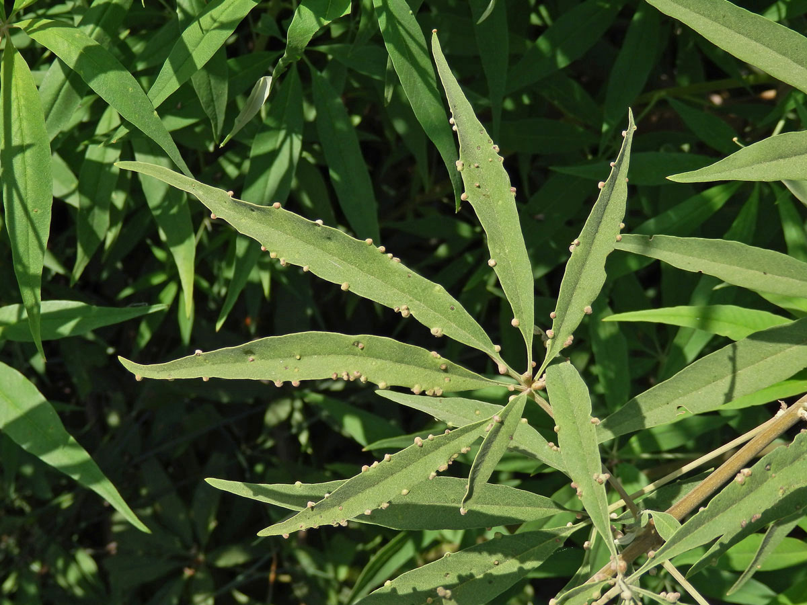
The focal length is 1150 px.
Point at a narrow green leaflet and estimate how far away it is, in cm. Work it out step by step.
Position in the image: (338, 259)
Edges: (122, 162), (503, 366)
Span in the image = sqrt((503 - 122)^2 + (366 - 162)^2) = 432 px
Real span ≈ 8.3 cm
Distance from the camera = focal length * real span / span in the image = 1150 * 8.3 / 432 = 22.1 cm
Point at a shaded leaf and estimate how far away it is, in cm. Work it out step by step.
Position in the image: (322, 364)
Edges: (118, 357), (496, 383)
Span in the image = sqrt((496 - 118)^2 + (383 - 357)^2) = 379 px
Real span ≈ 7.2 cm
Distance from the camera = focal length * real span / span in the image = 1150 * 7.2 / 379 = 21.8 cm
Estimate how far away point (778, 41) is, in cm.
22.4
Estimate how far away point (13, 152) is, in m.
0.254
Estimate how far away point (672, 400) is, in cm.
23.4
